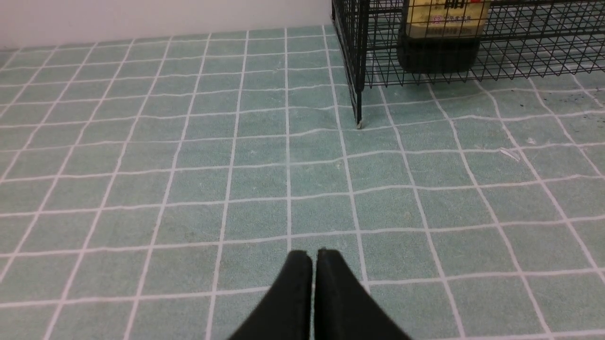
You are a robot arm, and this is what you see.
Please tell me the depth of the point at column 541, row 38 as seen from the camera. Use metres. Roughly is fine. Its depth is about 0.49 m.
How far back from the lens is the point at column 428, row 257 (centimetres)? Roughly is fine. Roughly 28 cm from the viewpoint.
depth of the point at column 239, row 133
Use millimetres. Somewhere near 390 mm.
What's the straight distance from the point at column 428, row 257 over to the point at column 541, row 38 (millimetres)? About 347 mm apart.
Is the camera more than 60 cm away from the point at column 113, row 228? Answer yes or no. no
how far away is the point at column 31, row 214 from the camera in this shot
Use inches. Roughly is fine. About 13 in from the camera.
